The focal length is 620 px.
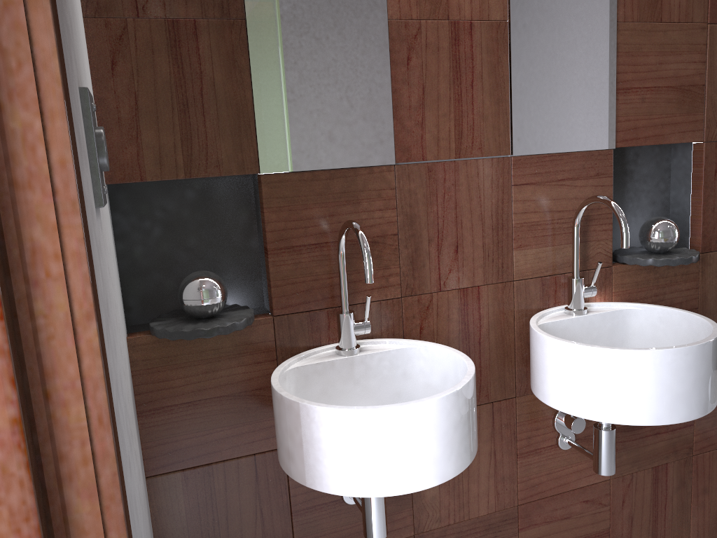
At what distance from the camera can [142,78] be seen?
1.24 meters

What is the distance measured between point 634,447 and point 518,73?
3.73ft

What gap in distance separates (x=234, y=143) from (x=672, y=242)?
3.91 feet

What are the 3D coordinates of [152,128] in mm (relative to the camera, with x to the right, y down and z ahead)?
(-416, -284, 1256)

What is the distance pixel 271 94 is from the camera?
1.32m

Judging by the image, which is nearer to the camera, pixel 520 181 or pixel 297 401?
pixel 297 401

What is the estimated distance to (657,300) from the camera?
1.78 meters

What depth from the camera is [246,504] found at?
1.44 metres

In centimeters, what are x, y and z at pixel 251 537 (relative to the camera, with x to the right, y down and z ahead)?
(-25, 63, 146)

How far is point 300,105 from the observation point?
134 centimetres

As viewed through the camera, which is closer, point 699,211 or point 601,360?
point 601,360

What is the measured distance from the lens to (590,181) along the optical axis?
5.37 feet

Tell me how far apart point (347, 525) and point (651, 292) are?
3.46ft

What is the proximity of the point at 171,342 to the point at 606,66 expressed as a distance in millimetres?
1269

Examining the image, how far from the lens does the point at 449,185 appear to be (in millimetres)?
1500

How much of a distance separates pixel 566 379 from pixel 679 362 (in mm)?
227

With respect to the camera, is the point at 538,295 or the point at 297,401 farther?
the point at 538,295

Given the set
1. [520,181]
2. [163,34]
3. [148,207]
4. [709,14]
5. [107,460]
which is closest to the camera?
[107,460]

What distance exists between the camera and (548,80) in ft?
5.07

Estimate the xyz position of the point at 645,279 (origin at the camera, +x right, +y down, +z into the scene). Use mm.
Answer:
(809, 29, 1751)

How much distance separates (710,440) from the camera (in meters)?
1.94

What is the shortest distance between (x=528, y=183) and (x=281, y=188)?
64 cm

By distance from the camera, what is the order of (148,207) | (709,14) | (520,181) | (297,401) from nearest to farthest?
(297,401)
(148,207)
(520,181)
(709,14)
